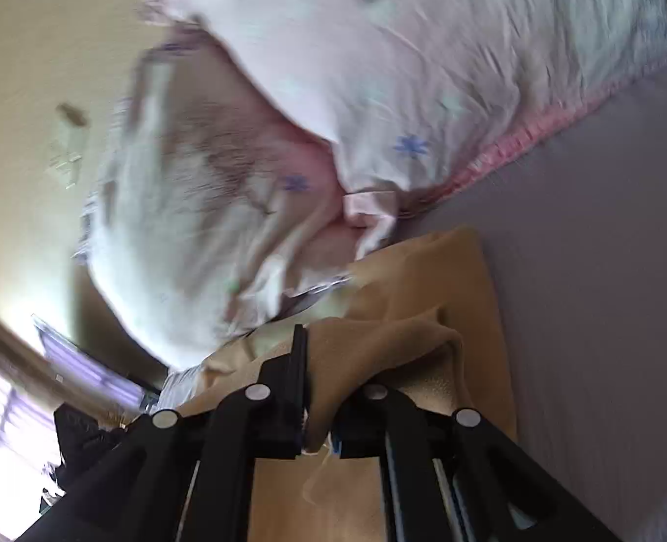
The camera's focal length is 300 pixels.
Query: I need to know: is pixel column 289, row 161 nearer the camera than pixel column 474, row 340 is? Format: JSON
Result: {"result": false}
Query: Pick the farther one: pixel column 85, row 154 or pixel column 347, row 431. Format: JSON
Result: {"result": "pixel column 85, row 154"}
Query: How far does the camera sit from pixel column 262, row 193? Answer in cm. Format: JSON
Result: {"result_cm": 28.0}
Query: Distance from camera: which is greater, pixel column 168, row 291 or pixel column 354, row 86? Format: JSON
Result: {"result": "pixel column 168, row 291"}
